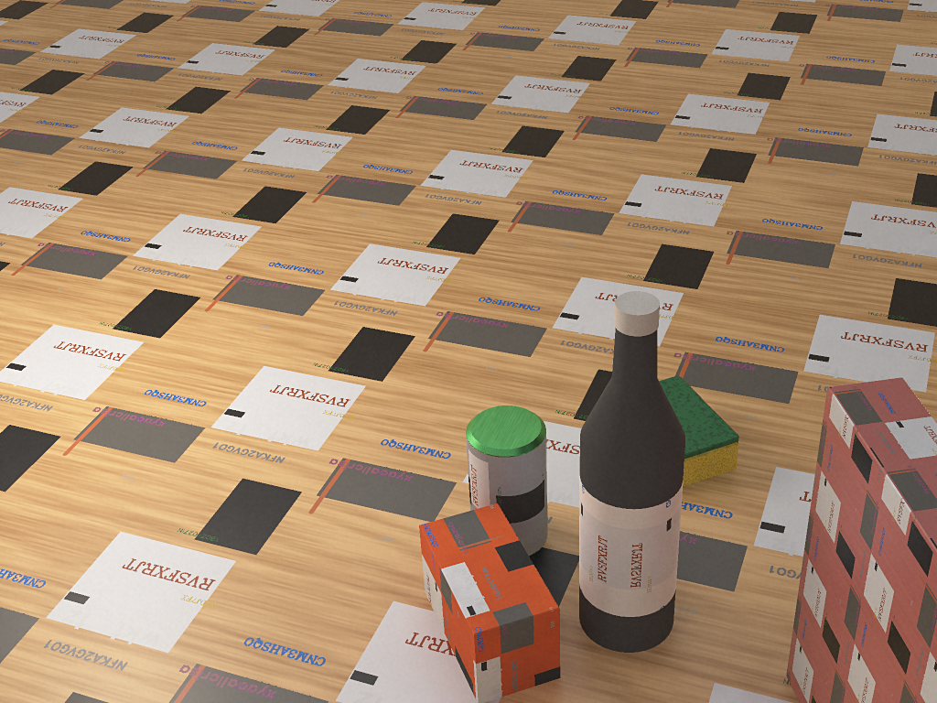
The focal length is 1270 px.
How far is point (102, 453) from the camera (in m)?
1.234
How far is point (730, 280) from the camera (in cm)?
144.0
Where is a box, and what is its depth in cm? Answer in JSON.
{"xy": [490, 602], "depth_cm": 94.3}
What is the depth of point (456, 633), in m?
0.979
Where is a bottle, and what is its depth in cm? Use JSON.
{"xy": [630, 492], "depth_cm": 90.4}
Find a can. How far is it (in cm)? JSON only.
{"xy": [511, 470], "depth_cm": 102.6}
